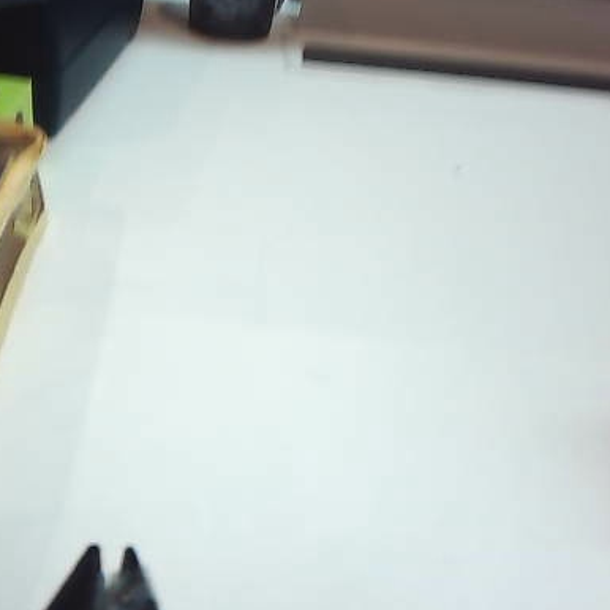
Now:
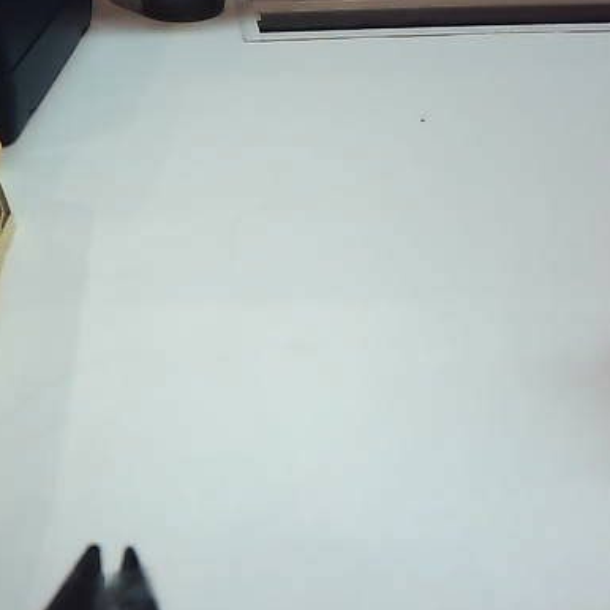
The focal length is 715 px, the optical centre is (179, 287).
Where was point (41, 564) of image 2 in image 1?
[48, 561]
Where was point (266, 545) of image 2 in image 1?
[272, 571]
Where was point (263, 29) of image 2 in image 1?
[306, 57]
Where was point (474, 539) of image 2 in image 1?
[478, 590]
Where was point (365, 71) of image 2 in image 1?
[404, 113]
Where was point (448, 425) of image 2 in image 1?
[460, 474]
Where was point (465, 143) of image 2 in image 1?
[497, 195]
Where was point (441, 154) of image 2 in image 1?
[473, 203]
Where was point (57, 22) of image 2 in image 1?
[108, 26]
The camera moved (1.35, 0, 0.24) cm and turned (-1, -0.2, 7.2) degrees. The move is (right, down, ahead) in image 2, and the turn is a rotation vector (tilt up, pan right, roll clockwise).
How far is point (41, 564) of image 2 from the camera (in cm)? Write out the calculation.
Same point in image 1: (48, 561)
Lens distortion: small
Without the rotation = (48, 561) rotated by (1, 0.2, -7.2) degrees = (86, 561)
Shift in x = 86 - 41 = 45 px
Pixels from centre = 86 - 179 = -93 px
Depth = (focal length × move right - pixels from centre × move ahead) / shift = (715 × 1.35 - (-93) × 0.24) / 45 = (965.25 - (-22.32)) / 45 = 987.57 / 45 = 21.9 cm
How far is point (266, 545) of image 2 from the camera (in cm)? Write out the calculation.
Same point in image 1: (272, 571)
Lens distortion: small
Without the rotation = (272, 571) rotated by (1, 0.2, -7.2) degrees = (308, 543)
Shift in x = 308 - 266 = 42 px
Pixels from centre = 308 - 179 = 129 px
Depth = (focal length × move right - pixels from centre × move ahead) / shift = (715 × 1.35 - 129 × 0.24) / 42 = (965.25 - 30.96) / 42 = 934.29 / 42 = 22.2 cm
